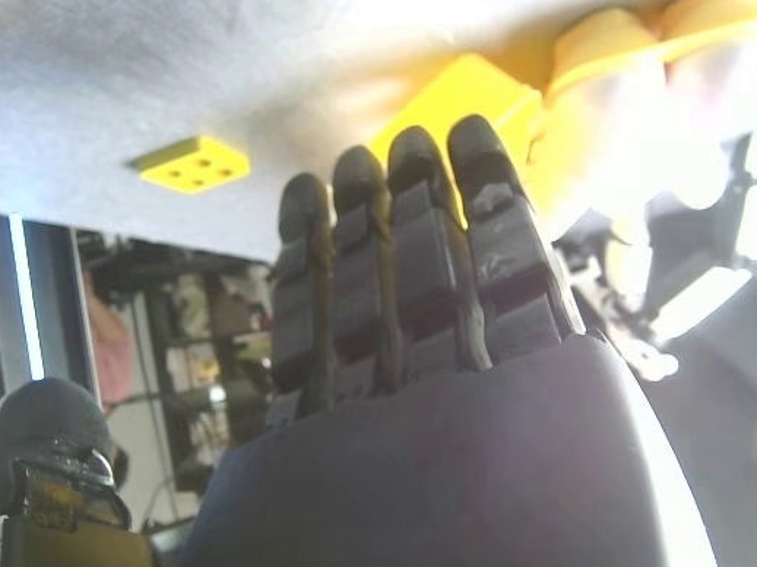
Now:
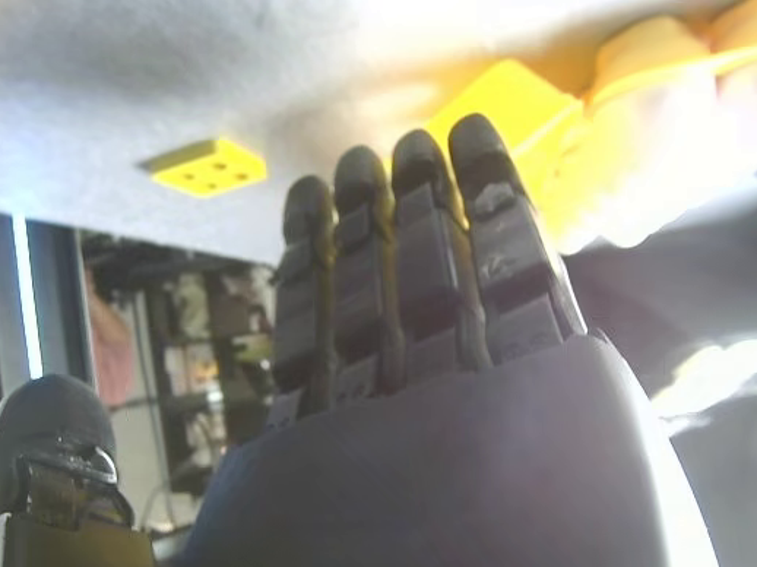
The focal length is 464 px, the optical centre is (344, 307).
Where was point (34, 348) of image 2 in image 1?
[34, 346]
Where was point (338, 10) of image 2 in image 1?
[303, 13]
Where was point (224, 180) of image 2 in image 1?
[209, 176]
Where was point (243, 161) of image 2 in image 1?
[226, 157]
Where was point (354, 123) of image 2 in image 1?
[329, 118]
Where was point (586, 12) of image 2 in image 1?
[539, 7]
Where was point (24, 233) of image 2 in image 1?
[21, 233]
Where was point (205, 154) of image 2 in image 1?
[189, 151]
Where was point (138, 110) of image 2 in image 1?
[122, 111]
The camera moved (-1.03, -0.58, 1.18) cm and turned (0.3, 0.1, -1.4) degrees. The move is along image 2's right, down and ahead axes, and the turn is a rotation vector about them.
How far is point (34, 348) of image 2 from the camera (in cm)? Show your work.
In image 1: (34, 346)
Lens distortion: too large to triangulate
Depth by eye ≈ 40.8 cm
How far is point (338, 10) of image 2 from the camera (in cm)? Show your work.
In image 1: (303, 13)
Lens distortion: small
Corrected for the turn = (303, 13) rotated by (-0.3, -0.1, 1.4) degrees = (309, 15)
Disparity in x = 309 − 338 = -29 px
Pixels from centre = 309 − 344 = -35 px
Depth = (focal length × move right − pixels from centre × move ahead) / disparity = (464 × (-1.03) − (-35) × 1.18) / (-29) = (-477.92 − (-41.3)) / (-29) = -436.62 / (-29) = 15.1 cm
